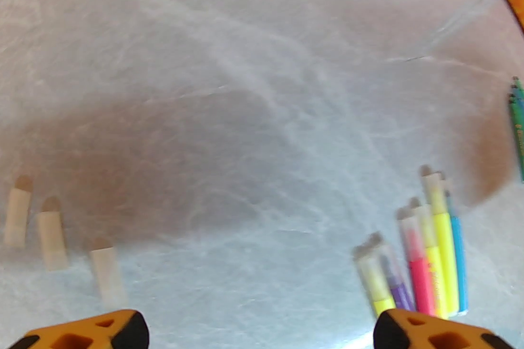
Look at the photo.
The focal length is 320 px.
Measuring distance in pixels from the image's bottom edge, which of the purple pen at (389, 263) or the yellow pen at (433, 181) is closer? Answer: the purple pen
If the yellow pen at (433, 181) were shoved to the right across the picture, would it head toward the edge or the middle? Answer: the edge
